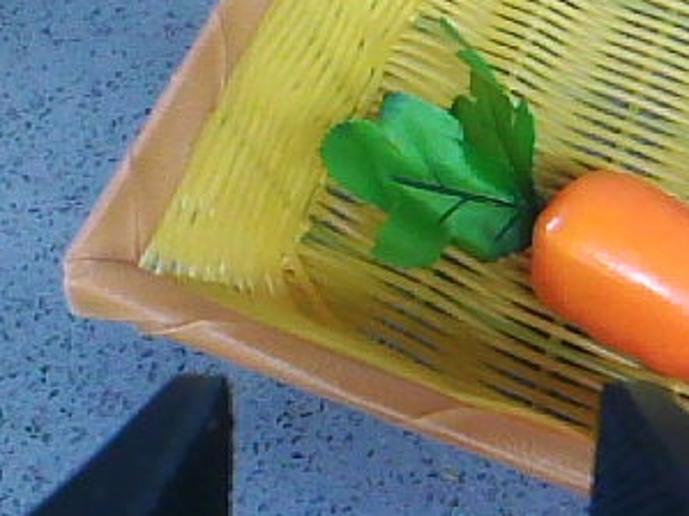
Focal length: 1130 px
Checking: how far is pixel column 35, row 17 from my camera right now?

36.4 cm

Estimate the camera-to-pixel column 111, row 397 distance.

31.4 cm

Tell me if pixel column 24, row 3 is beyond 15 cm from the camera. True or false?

true

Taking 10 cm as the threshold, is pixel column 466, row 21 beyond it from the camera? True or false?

true

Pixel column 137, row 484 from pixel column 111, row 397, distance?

23.0 cm

